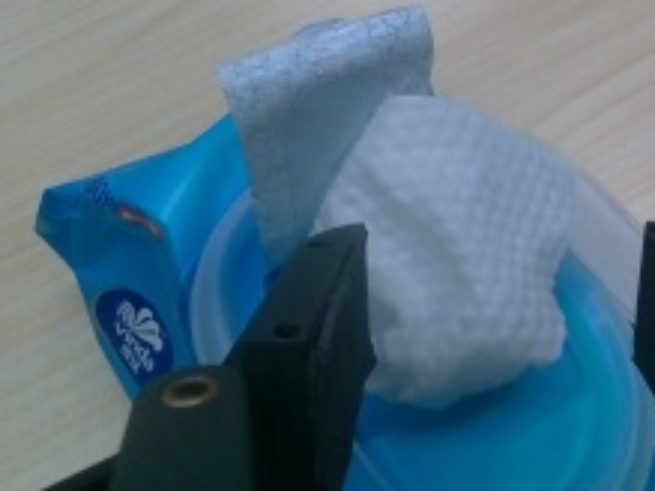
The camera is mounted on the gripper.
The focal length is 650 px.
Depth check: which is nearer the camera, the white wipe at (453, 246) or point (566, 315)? white wipe at (453, 246)
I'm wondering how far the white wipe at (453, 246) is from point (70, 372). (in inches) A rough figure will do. 6
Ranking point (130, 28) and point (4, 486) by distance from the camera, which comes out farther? point (130, 28)
